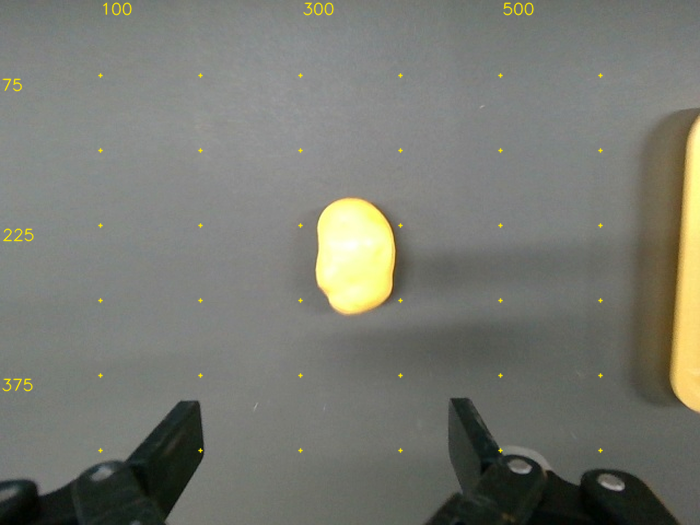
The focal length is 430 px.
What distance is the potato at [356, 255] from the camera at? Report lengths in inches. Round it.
13 inches
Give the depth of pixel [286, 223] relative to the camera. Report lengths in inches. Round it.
15 inches
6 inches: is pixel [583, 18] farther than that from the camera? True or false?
True
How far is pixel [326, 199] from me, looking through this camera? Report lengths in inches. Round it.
15 inches
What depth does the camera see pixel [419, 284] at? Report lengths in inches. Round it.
15 inches
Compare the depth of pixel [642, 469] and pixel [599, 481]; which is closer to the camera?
Pixel [599, 481]
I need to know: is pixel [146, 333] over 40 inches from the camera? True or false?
False
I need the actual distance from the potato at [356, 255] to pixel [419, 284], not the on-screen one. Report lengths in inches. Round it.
3 inches
